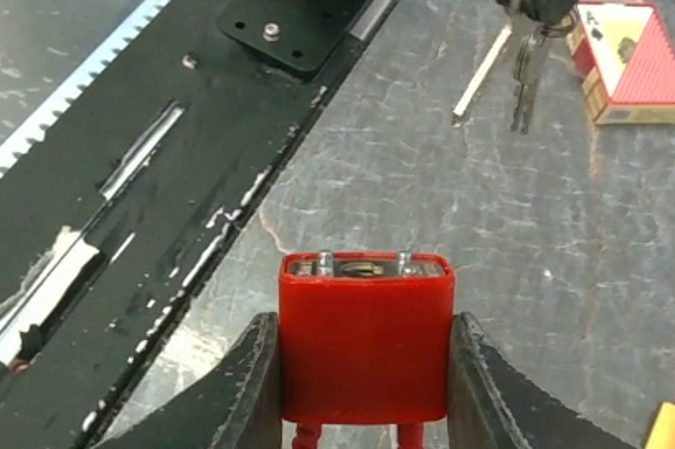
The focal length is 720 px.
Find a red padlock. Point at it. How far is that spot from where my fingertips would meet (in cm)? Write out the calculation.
Where the fingertips would meet: pixel (370, 327), depth ≈ 15.0 cm
Red padlock: pixel (363, 301), depth ≈ 13.1 cm
Forward = object depth - fingertip depth = 13.1 - 15.0 = -1.9 cm
Right of the fingertips ≈ -0.1 cm
Down from the fingertips ≈ -0.7 cm
Distance = √(forward² + right² + down²) = √((-1.9)² + (-0.1)² + (-0.7)²) = 2.0 cm
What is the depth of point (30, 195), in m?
0.366
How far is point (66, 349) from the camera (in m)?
0.337
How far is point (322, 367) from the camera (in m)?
0.134
